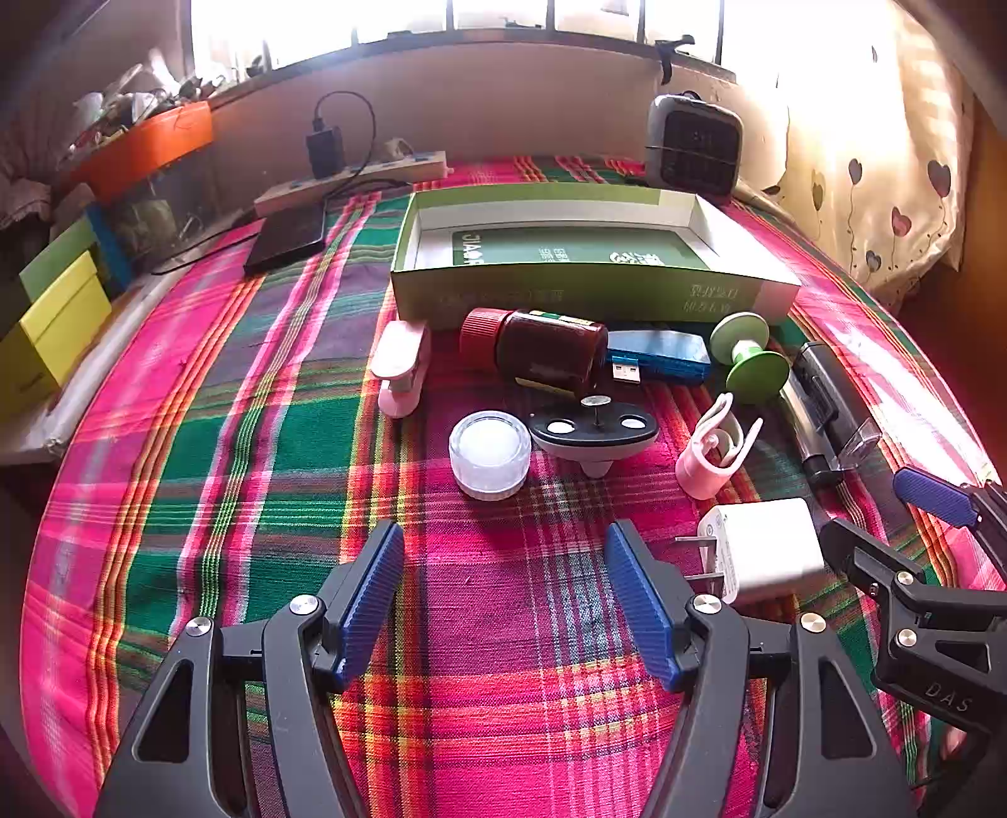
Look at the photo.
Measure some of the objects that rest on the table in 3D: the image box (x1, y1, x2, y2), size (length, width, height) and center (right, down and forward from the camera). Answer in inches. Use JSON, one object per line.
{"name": "black and white fidget spinner", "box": [527, 395, 658, 478], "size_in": [1.7, 1.2, 0.9], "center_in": [1.2, 0.4, 5.3]}
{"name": "clear round plastic container", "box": [449, 410, 531, 501], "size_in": [1.0, 1.0, 0.7], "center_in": [-0.2, 0.7, 5.2]}
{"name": "pink plastic holder", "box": [675, 393, 763, 500], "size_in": [1.7, 0.9, 0.7], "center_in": [3.2, 0.6, 5.2]}
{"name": "pink stapler", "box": [370, 320, 431, 418], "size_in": [1.5, 0.8, 0.9], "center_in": [-1.7, -0.6, 6.2]}

